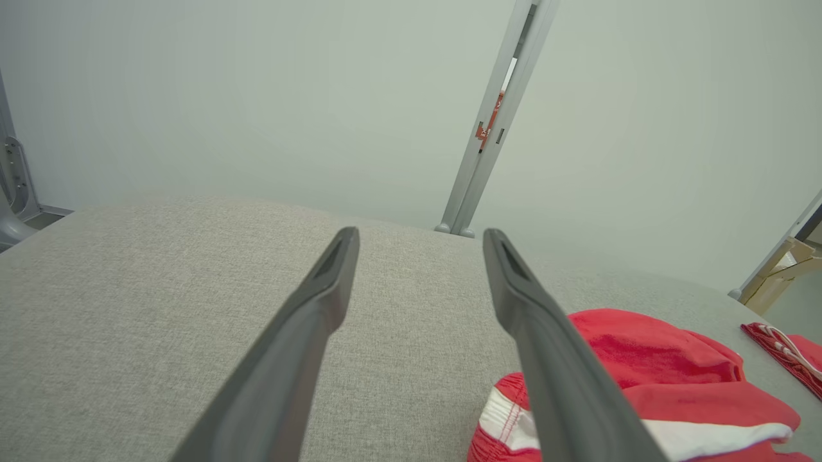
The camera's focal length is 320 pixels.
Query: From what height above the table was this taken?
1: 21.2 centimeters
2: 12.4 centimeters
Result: 1: 21.2 centimeters
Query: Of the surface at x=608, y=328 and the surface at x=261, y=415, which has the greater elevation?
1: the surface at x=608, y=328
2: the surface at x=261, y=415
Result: 2: the surface at x=261, y=415
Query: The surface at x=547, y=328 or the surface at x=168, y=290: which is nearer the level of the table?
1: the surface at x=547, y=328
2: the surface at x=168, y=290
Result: 2: the surface at x=168, y=290
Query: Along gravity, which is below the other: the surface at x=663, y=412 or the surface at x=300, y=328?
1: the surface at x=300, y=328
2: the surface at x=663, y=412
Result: 2: the surface at x=663, y=412
